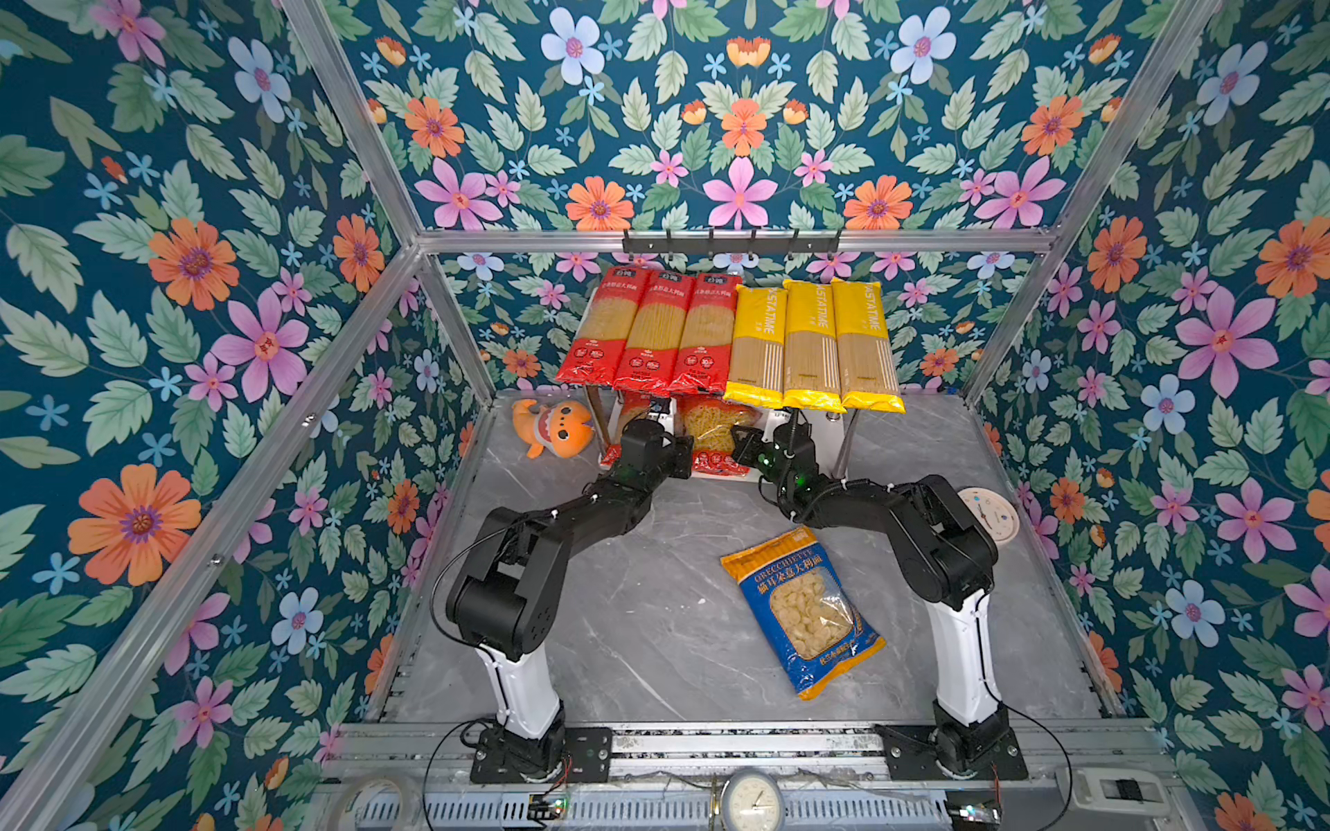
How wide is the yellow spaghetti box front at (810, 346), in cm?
8.5
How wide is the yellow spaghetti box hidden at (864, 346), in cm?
8.2
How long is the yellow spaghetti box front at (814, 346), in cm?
28.1
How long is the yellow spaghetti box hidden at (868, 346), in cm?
29.0
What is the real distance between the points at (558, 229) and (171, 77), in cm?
50.4
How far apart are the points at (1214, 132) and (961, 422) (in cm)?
63.1
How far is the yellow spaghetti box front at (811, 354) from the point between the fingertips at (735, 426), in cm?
27.9
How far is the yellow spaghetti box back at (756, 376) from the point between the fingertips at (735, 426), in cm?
27.3
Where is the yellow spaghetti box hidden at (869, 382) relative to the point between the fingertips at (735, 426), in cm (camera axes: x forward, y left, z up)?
-28.2, -17.4, 5.6
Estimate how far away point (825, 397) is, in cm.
71.8
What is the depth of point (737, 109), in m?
0.786
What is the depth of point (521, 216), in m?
0.925
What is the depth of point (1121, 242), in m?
0.827
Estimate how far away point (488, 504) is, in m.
1.048
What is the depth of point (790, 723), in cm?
79.0
